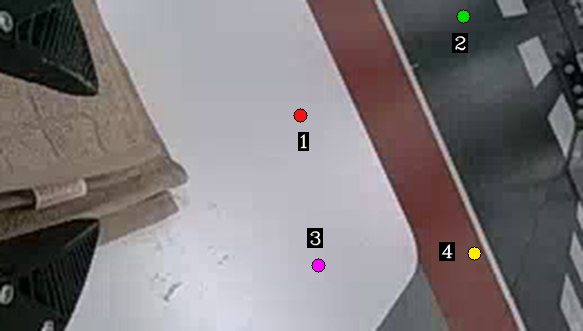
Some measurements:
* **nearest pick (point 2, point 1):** point 1
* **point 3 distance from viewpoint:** 0.42m
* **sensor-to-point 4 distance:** 2.90m
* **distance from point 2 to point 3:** 4.51m
